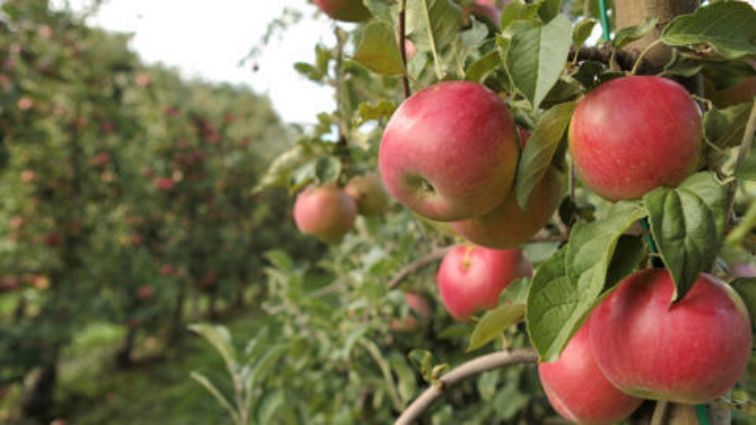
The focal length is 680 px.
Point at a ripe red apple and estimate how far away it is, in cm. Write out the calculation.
Position in the image: (449, 151)
Edges: (405, 205), (496, 96)
Size in pixels = sqrt((496 - 405)^2 + (205 - 96)^2) = 142 px
Actual size ≈ 7.9 cm
Distance = focal length * actual size / size in pixels = 680 * 7.9 / 142 = 37.8 cm
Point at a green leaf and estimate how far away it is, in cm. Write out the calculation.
Position in the image: (580, 277)
Edges: (533, 343), (633, 203)
Size in pixels = sqrt((633 - 533)^2 + (343 - 203)^2) = 172 px
Actual size ≈ 8.7 cm
Distance = focal length * actual size / size in pixels = 680 * 8.7 / 172 = 34.4 cm
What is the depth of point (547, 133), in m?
0.368
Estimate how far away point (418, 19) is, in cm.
42.6
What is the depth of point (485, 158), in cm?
37.2
